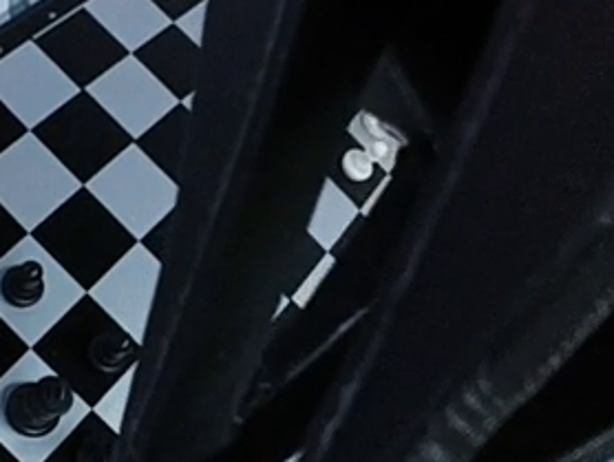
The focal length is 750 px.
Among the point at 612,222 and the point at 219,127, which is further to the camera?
the point at 219,127

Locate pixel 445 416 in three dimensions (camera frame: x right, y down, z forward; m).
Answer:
(0.011, 0.014, 0.056)

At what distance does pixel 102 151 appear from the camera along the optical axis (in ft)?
0.981

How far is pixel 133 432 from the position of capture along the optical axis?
0.269 feet

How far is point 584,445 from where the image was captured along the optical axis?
73 millimetres

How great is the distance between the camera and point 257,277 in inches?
3.15

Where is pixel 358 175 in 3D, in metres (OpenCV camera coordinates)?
(0.025, -0.027, 0.366)

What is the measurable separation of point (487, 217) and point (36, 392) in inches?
8.83

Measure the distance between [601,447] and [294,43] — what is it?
0.053m

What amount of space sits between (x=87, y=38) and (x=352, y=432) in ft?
0.956

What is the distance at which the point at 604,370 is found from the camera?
0.257 ft

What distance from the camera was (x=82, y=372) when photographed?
0.262 meters

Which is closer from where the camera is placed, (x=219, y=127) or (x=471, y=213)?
(x=471, y=213)

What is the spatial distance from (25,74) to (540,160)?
281mm

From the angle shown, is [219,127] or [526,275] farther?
[219,127]

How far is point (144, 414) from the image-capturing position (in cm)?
8.1

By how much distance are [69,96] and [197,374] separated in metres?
0.246

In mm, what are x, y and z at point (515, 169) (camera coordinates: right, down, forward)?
(15, -4, 54)

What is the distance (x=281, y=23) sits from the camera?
76 mm

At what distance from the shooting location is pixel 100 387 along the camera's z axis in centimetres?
26.4

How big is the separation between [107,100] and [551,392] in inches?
10.50
